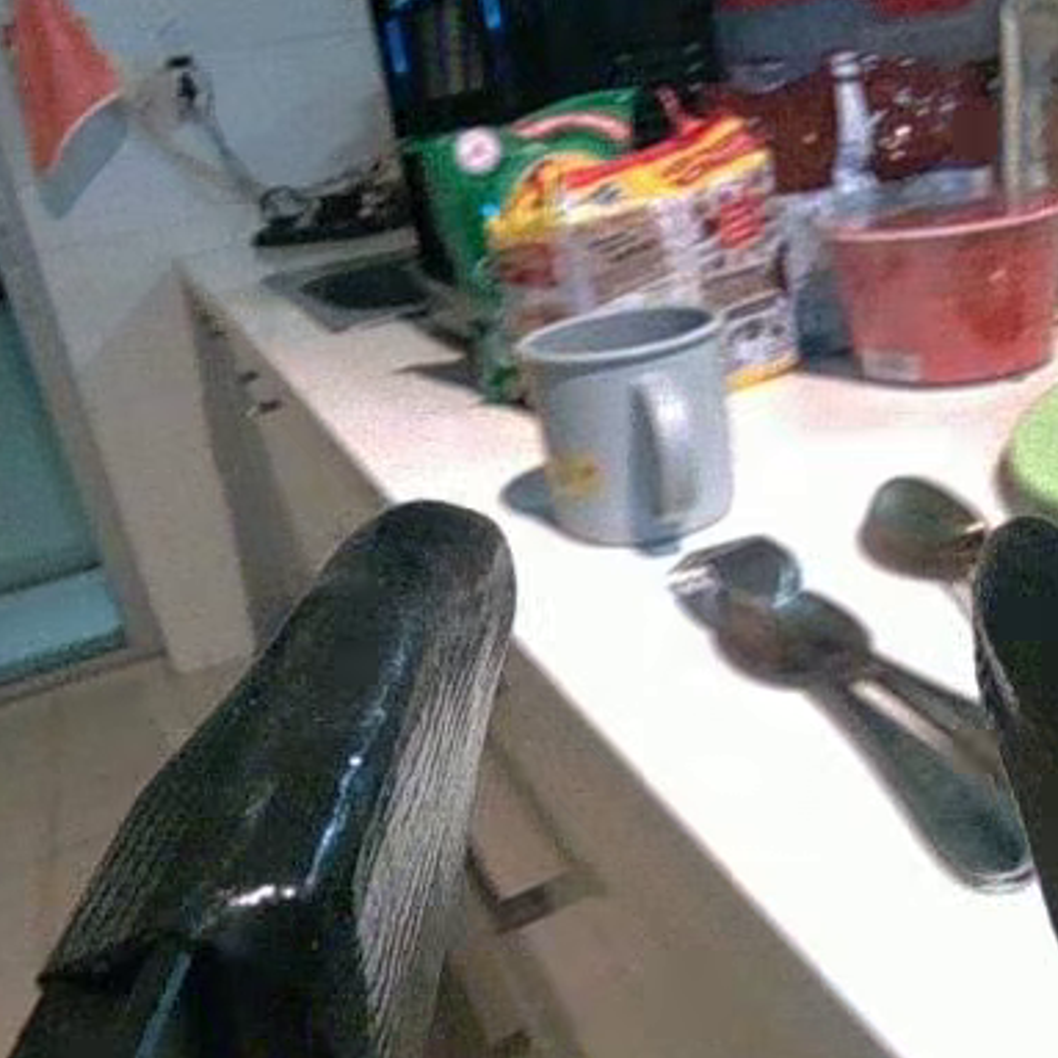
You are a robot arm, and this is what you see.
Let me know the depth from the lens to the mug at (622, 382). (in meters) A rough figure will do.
~0.42 meters
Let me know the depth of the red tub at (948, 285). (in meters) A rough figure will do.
~0.55 meters
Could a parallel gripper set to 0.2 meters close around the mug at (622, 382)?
yes
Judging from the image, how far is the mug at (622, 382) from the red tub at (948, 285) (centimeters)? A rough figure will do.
~21 centimeters
